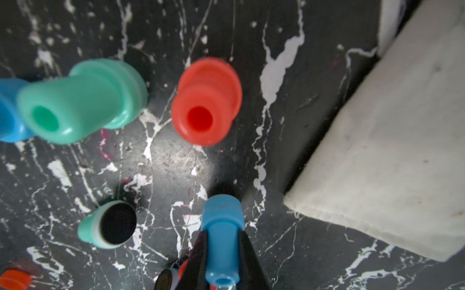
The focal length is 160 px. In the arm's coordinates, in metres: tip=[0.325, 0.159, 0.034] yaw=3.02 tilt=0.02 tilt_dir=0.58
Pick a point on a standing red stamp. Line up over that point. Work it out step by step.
Standing red stamp: at (206, 100)
Where the gripper would land: (226, 239)
Offset right in the picture ≈ -0.006 m
Offset up in the picture ≈ 0.078 m
Picture right, in the arm's axes = (cos(yaw), sin(yaw)) = (cos(3.02), sin(3.02)) = (-0.993, 0.121)
Picture up, in the arm's axes = (-sin(yaw), cos(yaw)) = (-0.121, -0.993)
Move = offset right × picture right + offset up × picture up = -0.006 × (-0.993, 0.121) + 0.078 × (-0.121, -0.993) = (-0.003, -0.078) m
New position = tip + move = (0.325, 0.159) + (-0.003, -0.078) = (0.322, 0.081) m
Length of the move = √((-0.003)² + (-0.078)²) = 0.078 m
Lined up before moving (within 0.02 m)? 0.078 ≥ 0.02, so no
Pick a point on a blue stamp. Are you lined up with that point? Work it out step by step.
Blue stamp: at (222, 213)
Where the gripper would land: (226, 239)
Offset right in the picture ≈ -0.003 m
Offset up in the picture ≈ 0.014 m
Picture right, in the arm's axes = (cos(yaw), sin(yaw)) = (cos(3.02), sin(3.02)) = (-0.993, 0.121)
Picture up, in the arm's axes = (-sin(yaw), cos(yaw)) = (-0.121, -0.993)
Move = offset right × picture right + offset up × picture up = -0.003 × (-0.993, 0.121) + 0.014 × (-0.121, -0.993) = (0.001, -0.014) m
New position = tip + move = (0.325, 0.159) + (0.001, -0.014) = (0.326, 0.145) m
Length of the move = √(0.001² + (-0.014)²) = 0.014 m
Lined up (within 0.02 m)? 0.014 < 0.02, so yes
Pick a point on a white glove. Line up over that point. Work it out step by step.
White glove: at (377, 150)
Where the gripper would land: (226, 239)
Offset right in the picture ≈ 0.078 m
Offset up in the picture ≈ 0.048 m
Picture right, in the arm's axes = (cos(yaw), sin(yaw)) = (cos(3.02), sin(3.02)) = (-0.993, 0.121)
Picture up, in the arm's axes = (-sin(yaw), cos(yaw)) = (-0.121, -0.993)
Move = offset right × picture right + offset up × picture up = 0.078 × (-0.993, 0.121) + 0.048 × (-0.121, -0.993) = (-0.083, -0.038) m
New position = tip + move = (0.325, 0.159) + (-0.083, -0.038) = (0.242, 0.121) m
Length of the move = √((-0.083)² + (-0.038)²) = 0.091 m
Lined up before moving (within 0.02 m)? 0.091 ≥ 0.02, so no
